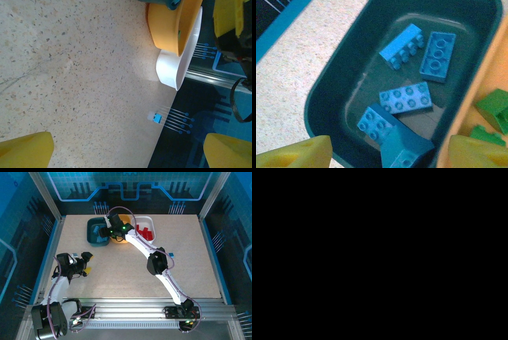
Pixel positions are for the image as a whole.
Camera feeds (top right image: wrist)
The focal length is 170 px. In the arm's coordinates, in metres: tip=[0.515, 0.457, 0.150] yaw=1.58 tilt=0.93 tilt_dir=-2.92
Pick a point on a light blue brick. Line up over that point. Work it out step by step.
Light blue brick: at (406, 154)
Where the gripper would land: (408, 149)
Offset right in the picture ≈ -0.002 m
Offset up in the picture ≈ -0.005 m
Picture right, in the arm's axes = (cos(yaw), sin(yaw)) = (cos(1.58), sin(1.58)) = (-0.009, 1.000)
Picture up, in the arm's axes = (-sin(yaw), cos(yaw)) = (-1.000, -0.009)
Move = offset right · picture right + offset up · picture up = -0.002 · (-0.009, 1.000) + (-0.005) · (-1.000, -0.009) = (0.005, -0.002) m
New position = tip + move = (0.515, 0.457) + (0.005, -0.002) = (0.520, 0.455) m
Length of the move = √(0.005² + (-0.002)²) = 0.005 m
Lined up before the move (within 0.02 m)? 0.005 < 0.02, so yes
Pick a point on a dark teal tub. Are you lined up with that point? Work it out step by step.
Dark teal tub: at (341, 68)
Where the gripper would land: (408, 149)
Offset right in the picture ≈ -0.089 m
Offset up in the picture ≈ 0.105 m
Picture right, in the arm's axes = (cos(yaw), sin(yaw)) = (cos(1.58), sin(1.58)) = (-0.009, 1.000)
Picture up, in the arm's axes = (-sin(yaw), cos(yaw)) = (-1.000, -0.009)
Move = offset right · picture right + offset up · picture up = -0.089 · (-0.009, 1.000) + 0.105 · (-1.000, -0.009) = (-0.104, -0.090) m
New position = tip + move = (0.515, 0.457) + (-0.104, -0.090) = (0.411, 0.367) m
Length of the move = √((-0.104)² + (-0.090)²) = 0.138 m
Lined up (within 0.02 m)? 0.138 ≥ 0.02, so no
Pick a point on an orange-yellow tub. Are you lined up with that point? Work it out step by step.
Orange-yellow tub: at (503, 53)
Where the gripper would land: (408, 149)
Offset right in the picture ≈ 0.116 m
Offset up in the picture ≈ 0.109 m
Picture right, in the arm's axes = (cos(yaw), sin(yaw)) = (cos(1.58), sin(1.58)) = (-0.009, 1.000)
Picture up, in the arm's axes = (-sin(yaw), cos(yaw)) = (-1.000, -0.009)
Move = offset right · picture right + offset up · picture up = 0.116 · (-0.009, 1.000) + 0.109 · (-1.000, -0.009) = (-0.110, 0.115) m
New position = tip + move = (0.515, 0.457) + (-0.110, 0.115) = (0.405, 0.572) m
Length of the move = √((-0.110)² + 0.115²) = 0.159 m
Lined up (within 0.02 m)? 0.159 ≥ 0.02, so no
